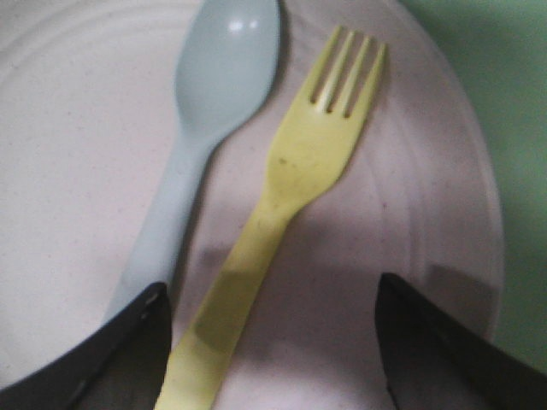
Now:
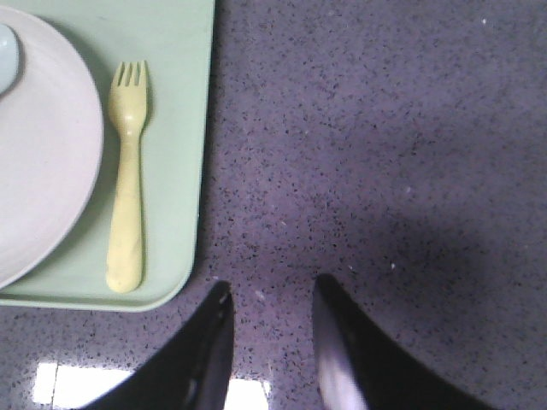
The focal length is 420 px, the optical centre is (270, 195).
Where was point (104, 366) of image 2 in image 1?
out of view
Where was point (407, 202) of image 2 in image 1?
out of view
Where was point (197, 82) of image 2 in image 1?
out of view
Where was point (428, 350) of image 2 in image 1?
out of view
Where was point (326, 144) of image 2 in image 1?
out of view
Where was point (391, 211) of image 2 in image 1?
out of view
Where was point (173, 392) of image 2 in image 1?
on the gripper
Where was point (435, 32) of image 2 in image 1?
out of view
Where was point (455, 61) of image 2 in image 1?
out of view
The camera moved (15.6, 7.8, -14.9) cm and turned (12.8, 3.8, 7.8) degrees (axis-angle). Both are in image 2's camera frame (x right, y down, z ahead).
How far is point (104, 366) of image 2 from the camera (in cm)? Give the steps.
Same point in image 1: out of view, so can't triangulate
Depth ~ 26.1 cm
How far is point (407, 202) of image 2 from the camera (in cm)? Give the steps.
Same point in image 1: out of view, so can't triangulate
Depth ~ 27.5 cm
